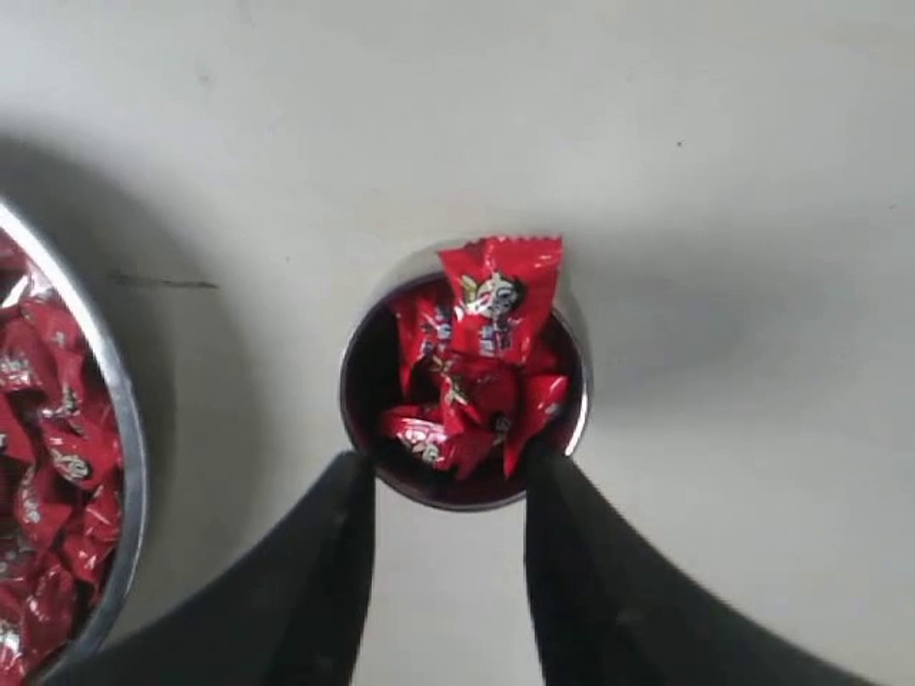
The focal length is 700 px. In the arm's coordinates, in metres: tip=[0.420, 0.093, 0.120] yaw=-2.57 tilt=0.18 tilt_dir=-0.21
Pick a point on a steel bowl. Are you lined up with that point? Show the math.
Steel bowl: pixel (36, 246)
Spot straight below the gripper: (479, 383)
Offset right in the picture ≈ -0.146 m
Offset up in the picture ≈ 0.024 m
Picture right, in the arm's axes = (cos(yaw), sin(yaw)) = (cos(-2.57), sin(-2.57)) = (-0.841, -0.541)
Picture up, in the arm's axes = (-sin(yaw), cos(yaw)) = (0.541, -0.841)
Move = offset right · picture right + offset up · picture up = -0.146 · (-0.841, -0.541) + 0.024 · (0.541, -0.841) = (0.136, 0.059) m
Target = tip + move = (0.420, 0.093) + (0.136, 0.059) = (0.556, 0.152) m
Length of the move = √(0.136² + 0.059²) = 0.148 m
Lined up (within 0.02 m)? 0.148 ≥ 0.02, so no
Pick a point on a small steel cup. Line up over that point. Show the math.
Small steel cup: pixel (369, 382)
Spot straight below the gripper: (479, 383)
Offset right in the picture ≈ -0.030 m
Offset up in the picture ≈ -0.004 m
Picture right, in the arm's axes = (cos(yaw), sin(yaw)) = (cos(-2.57), sin(-2.57)) = (-0.841, -0.541)
Picture up, in the arm's axes = (-sin(yaw), cos(yaw)) = (0.541, -0.841)
Move = offset right · picture right + offset up · picture up = -0.030 · (-0.841, -0.541) + (-0.004) · (0.541, -0.841) = (0.023, 0.020) m
Target = tip + move = (0.420, 0.093) + (0.023, 0.020) = (0.443, 0.113) m
Length of the move = √(0.023² + 0.020²) = 0.030 m
Lined up already (within 0.02 m)? 0.030 ≥ 0.02, so no
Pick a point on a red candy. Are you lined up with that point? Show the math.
Red candy: pixel (503, 279)
Spot straight below the gripper: (479, 383)
Offset right in the picture ≈ 0.006 m
Offset up in the picture ≈ 0.029 m
Picture right, in the arm's axes = (cos(yaw), sin(yaw)) = (cos(-2.57), sin(-2.57)) = (-0.841, -0.541)
Picture up, in the arm's axes = (-sin(yaw), cos(yaw)) = (0.541, -0.841)
Move = offset right · picture right + offset up · picture up = 0.006 · (-0.841, -0.541) + 0.029 · (0.541, -0.841) = (0.011, -0.028) m
Target = tip + move = (0.420, 0.093) + (0.011, -0.028) = (0.431, 0.065) m
Length of the move = √(0.011² + (-0.028)²) = 0.030 m
Lined up (within 0.02 m)? 0.030 ≥ 0.02, so no
